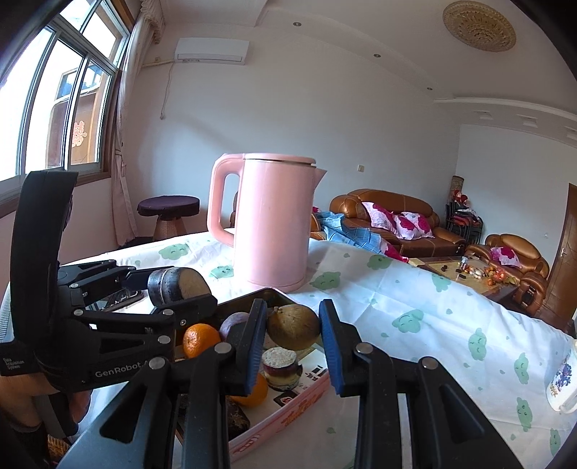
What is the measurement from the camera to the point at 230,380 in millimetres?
64

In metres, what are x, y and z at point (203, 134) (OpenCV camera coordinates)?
(-0.934, -1.216, 2.001)

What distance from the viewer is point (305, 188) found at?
1.107ft

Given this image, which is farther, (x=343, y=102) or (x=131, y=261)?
(x=343, y=102)

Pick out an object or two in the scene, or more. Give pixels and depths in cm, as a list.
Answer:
- brown fruit (294,326): 10.4 cm
- pink kettle (273,223): 34.1 cm

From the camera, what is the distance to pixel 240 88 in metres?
1.928

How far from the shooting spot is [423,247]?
2.293 meters

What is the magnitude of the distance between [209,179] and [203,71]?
4.218 feet

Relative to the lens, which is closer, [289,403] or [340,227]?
[289,403]

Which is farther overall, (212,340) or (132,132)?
(132,132)

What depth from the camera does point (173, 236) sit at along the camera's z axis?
1789mm

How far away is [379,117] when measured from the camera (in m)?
2.566

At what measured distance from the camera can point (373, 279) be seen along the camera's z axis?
1.301 feet

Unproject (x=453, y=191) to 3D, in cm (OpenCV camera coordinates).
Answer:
(317.6, -113.0, 339.1)

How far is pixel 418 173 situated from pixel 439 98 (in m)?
1.581

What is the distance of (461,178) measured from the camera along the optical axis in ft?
10.929

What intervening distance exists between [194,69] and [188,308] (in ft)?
8.840

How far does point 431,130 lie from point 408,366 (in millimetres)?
4297
